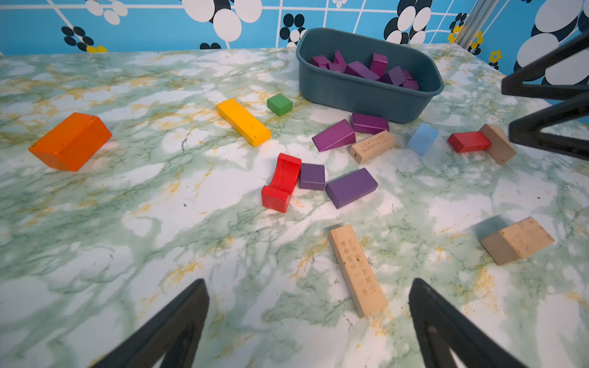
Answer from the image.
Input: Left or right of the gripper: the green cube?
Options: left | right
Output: left
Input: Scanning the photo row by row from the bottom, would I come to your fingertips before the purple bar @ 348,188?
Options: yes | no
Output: yes
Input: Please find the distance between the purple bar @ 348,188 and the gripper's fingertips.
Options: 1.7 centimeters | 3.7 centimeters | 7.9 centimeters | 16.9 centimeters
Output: 16.9 centimeters
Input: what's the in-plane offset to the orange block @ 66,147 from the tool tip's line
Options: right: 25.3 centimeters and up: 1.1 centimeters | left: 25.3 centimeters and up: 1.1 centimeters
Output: left: 25.3 centimeters and up: 1.1 centimeters
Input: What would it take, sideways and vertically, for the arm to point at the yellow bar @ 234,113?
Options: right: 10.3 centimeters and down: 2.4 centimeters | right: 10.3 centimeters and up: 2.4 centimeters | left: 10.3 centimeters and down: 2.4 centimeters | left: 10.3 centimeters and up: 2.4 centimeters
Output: left: 10.3 centimeters and up: 2.4 centimeters
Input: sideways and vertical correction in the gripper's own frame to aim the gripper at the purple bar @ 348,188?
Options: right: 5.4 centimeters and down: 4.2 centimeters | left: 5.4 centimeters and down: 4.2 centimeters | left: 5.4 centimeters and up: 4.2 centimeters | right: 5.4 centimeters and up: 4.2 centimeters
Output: right: 5.4 centimeters and down: 4.2 centimeters
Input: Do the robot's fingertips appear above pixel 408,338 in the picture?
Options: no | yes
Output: yes
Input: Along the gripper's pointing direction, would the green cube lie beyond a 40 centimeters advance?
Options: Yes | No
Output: No
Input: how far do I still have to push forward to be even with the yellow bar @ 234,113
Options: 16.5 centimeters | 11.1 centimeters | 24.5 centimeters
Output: 24.5 centimeters
